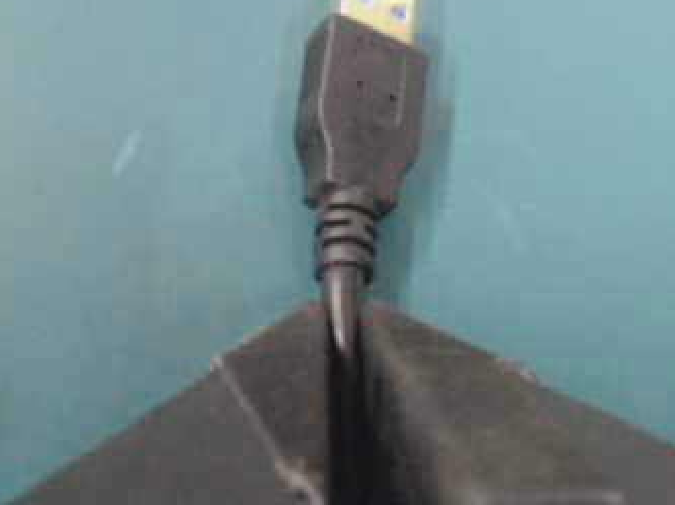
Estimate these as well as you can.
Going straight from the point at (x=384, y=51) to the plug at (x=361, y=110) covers 8 mm.
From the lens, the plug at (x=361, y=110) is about 162 mm away.
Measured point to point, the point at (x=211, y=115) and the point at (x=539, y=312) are 43 mm apart.
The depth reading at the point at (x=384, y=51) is 165 mm.
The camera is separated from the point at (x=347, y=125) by 161 mm.
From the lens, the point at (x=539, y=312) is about 146 mm away.
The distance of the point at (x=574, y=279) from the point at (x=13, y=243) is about 61 mm.
